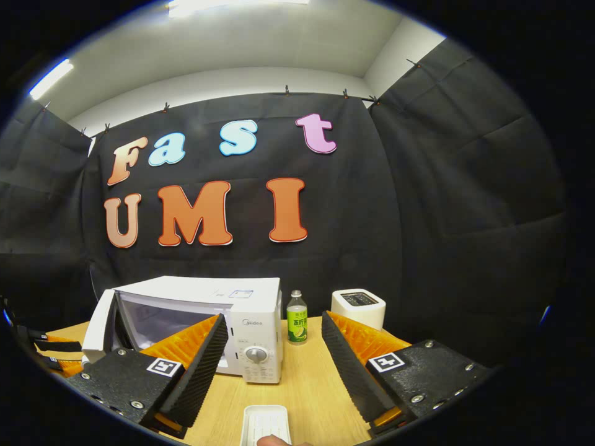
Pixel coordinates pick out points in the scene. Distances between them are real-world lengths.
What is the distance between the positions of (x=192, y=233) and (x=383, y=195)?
2.931ft

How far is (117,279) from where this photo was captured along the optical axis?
667 mm

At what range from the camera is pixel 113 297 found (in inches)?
10.68

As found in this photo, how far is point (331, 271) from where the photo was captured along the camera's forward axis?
2.675 ft

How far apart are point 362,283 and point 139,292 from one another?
0.831 metres

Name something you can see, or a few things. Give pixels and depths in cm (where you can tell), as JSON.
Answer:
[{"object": "green bottle", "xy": [297, 316], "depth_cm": 53.0}, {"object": "white tray", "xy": [265, 425]}, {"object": "white microwave", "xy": [243, 310], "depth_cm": 30.6}, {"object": "white toaster", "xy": [358, 308], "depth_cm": 46.5}]

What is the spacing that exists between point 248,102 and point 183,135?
0.421 m

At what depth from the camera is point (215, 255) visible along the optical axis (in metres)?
0.770

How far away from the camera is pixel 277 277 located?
790mm

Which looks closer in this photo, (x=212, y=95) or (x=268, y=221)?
(x=268, y=221)

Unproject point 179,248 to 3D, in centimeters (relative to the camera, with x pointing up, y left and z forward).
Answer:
(-12.5, 51.5, 74.8)

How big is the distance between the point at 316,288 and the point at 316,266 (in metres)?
0.111

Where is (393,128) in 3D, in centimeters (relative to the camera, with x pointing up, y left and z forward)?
(57.6, -54.4, 86.2)

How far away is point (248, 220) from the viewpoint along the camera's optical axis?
802 mm

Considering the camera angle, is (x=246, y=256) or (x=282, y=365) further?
(x=246, y=256)

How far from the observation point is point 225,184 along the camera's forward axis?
0.805 metres

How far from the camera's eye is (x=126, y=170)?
2.369ft

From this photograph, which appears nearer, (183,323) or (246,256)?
(183,323)
